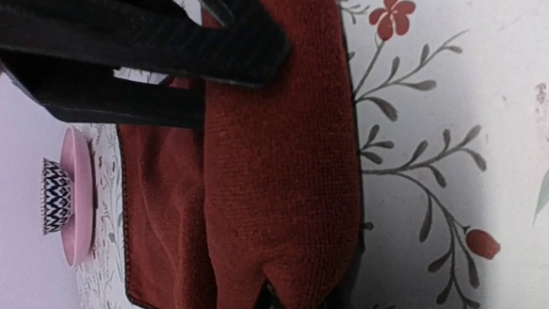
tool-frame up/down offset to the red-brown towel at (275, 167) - Up 4.3 centimeters.
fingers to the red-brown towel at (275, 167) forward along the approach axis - 0.7 centimeters.
